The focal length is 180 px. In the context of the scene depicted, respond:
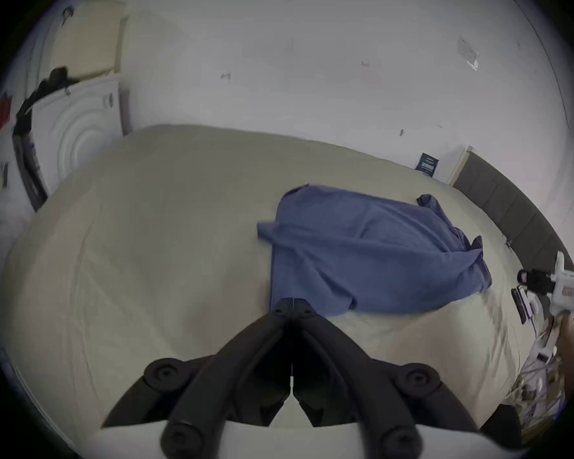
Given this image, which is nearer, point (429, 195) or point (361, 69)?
point (429, 195)

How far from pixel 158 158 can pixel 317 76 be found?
0.754 meters

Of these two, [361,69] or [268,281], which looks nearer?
[268,281]

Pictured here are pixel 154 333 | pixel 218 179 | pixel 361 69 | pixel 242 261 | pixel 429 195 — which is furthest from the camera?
pixel 361 69

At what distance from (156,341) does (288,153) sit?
61.5 cm

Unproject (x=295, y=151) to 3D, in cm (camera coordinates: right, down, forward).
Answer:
(3.1, -28.9, 63.8)

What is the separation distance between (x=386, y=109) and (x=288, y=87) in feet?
1.724

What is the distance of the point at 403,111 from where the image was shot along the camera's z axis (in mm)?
726

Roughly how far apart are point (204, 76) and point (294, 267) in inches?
38.02

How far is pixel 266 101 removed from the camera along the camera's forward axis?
0.732 meters

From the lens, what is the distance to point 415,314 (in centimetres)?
20.5

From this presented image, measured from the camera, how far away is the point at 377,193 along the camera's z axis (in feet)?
1.642

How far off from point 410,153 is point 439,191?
0.326m

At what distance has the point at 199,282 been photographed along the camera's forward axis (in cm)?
21.1

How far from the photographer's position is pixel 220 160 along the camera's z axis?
474mm

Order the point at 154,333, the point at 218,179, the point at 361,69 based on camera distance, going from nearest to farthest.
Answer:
the point at 154,333, the point at 218,179, the point at 361,69

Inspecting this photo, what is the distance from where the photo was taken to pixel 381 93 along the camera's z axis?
67.7 centimetres

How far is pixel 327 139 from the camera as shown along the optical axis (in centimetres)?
86.8

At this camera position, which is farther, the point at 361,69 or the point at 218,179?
the point at 361,69

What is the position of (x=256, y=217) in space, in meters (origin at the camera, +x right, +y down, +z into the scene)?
(-0.054, -0.022, 0.321)

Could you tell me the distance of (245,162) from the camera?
48.2 cm

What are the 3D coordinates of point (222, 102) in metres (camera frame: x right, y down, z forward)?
(-0.324, -0.622, 0.721)

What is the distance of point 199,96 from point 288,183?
750 mm
